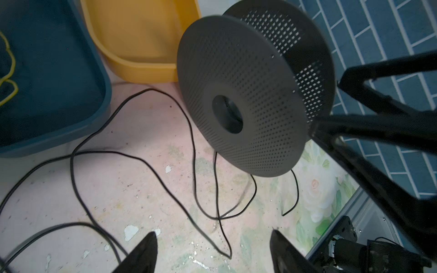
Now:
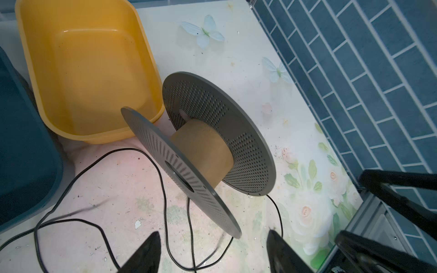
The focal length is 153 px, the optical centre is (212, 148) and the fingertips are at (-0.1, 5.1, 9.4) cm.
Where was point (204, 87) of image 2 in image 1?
[282, 11]
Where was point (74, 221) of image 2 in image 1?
[110, 154]
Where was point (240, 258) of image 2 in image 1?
[258, 215]
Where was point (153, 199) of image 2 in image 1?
[183, 148]
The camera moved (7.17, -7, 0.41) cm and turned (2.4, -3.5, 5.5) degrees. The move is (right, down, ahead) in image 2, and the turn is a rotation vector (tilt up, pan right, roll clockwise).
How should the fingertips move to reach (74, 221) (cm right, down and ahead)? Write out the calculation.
Match in image 1: (110, 154)
Lens distortion: small, but non-square pixels can throw off triangulation
Estimated depth ~ 23.7 cm
Right of the camera ~ -21.4 cm
Down from the camera ~ 10.4 cm
From the fingertips = (right, down, depth) - fingertips = (-21.4, 10.4, 23.7) - (-0.1, 5.1, 9.4) = (-21.3, 5.3, 14.3) cm
Would the fingertips close on that exact spot? no
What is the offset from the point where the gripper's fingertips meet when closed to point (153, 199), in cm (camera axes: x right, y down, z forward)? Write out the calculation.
Match in image 1: (183, 148)
Lens distortion: small, but non-square pixels can throw off triangulation
Estimated depth ~ 27.9 cm
Right of the camera ~ -10.8 cm
Down from the camera ~ 8.6 cm
From the fingertips = (right, down, depth) - fingertips = (-10.8, 8.6, 27.9) - (-0.1, 5.1, 9.4) = (-10.7, 3.5, 18.5) cm
Would the fingertips close on that exact spot? no
